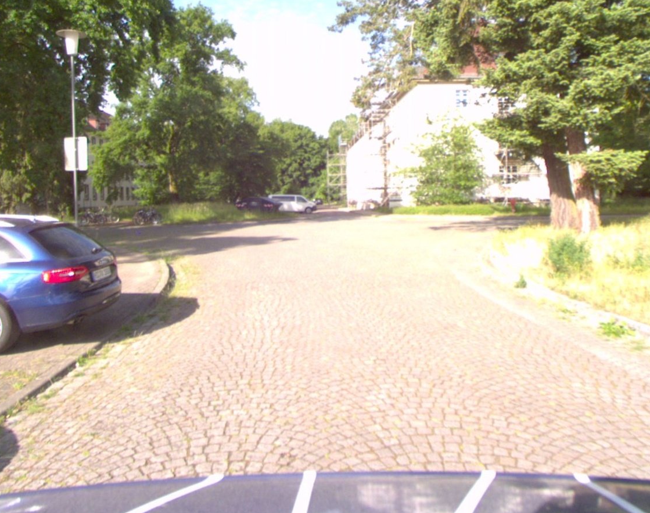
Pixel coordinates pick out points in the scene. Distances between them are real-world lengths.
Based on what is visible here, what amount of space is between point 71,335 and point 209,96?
167 ft

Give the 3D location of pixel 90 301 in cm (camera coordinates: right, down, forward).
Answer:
(-265, 49, 594)

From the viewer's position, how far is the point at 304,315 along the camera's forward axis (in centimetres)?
774

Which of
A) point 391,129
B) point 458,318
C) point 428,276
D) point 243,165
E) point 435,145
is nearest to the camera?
point 458,318

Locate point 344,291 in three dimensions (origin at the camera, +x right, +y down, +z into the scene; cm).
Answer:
(32, 60, 952)

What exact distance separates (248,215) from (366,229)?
15289mm

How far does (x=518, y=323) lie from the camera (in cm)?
726

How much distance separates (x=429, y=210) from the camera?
131ft

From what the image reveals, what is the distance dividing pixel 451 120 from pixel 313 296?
37.3 metres

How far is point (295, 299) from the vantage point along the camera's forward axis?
8773mm

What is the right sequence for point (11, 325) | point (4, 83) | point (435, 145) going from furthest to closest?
point (435, 145) → point (4, 83) → point (11, 325)

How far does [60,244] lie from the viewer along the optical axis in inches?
241

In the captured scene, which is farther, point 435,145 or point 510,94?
point 435,145

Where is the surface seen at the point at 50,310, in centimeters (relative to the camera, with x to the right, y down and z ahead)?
(-286, 55, 551)

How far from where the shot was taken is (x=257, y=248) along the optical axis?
17275mm

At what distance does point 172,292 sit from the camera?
1035cm

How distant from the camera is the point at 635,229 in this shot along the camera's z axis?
570 inches

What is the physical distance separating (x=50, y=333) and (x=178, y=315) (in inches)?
108

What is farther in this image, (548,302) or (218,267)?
(218,267)

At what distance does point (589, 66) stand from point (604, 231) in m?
4.88

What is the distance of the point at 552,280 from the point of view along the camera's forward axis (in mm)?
9145

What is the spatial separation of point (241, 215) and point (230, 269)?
26.0 meters

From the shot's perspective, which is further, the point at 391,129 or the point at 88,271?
the point at 391,129
